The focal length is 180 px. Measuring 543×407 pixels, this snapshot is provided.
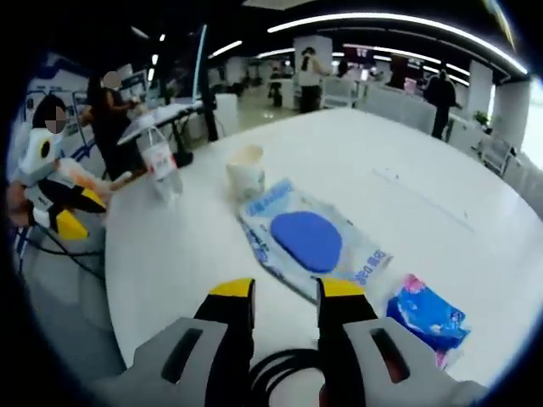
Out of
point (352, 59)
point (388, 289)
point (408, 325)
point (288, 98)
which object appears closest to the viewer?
point (408, 325)

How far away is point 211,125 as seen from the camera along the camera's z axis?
1.998 feet

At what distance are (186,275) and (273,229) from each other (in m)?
0.137

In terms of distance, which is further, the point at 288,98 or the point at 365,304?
the point at 288,98

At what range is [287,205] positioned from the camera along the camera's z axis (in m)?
0.278

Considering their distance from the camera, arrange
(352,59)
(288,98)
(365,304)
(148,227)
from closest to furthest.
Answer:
1. (365,304)
2. (148,227)
3. (352,59)
4. (288,98)

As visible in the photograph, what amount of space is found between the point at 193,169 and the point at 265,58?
489.2 cm

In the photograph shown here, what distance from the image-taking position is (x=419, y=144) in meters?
0.506

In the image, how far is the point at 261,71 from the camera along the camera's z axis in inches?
154.76

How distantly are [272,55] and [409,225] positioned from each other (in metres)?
5.060

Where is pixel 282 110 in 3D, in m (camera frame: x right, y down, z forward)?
(0.036, -1.986, 3.710)

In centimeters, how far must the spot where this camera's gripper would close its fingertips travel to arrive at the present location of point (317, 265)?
7.8

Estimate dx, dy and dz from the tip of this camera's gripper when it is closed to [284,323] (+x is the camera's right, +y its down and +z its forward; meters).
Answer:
(-0.007, 0.075, 0.027)

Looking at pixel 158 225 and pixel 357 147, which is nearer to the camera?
pixel 158 225

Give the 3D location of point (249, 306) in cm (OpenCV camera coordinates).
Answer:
(-1.4, 5.1, 7.3)

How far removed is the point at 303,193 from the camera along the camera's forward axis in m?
0.293

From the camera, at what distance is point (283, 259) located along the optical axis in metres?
0.211

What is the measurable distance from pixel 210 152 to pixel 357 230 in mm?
442

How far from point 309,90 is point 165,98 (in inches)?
101.34

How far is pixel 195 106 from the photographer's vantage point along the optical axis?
15.83 inches

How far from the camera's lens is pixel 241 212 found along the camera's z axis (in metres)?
0.265

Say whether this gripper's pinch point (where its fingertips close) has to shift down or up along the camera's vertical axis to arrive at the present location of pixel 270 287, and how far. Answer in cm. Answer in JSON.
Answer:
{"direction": "down", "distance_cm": 4.6}

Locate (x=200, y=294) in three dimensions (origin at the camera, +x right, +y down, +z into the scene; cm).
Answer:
(-9.7, 11.6, 18.0)

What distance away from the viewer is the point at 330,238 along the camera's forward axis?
0.728 feet

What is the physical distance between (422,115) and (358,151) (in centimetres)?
64.6

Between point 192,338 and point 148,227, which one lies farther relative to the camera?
point 148,227

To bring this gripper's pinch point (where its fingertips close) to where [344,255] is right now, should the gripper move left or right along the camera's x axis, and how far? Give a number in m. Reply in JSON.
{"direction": "right", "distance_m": 0.067}
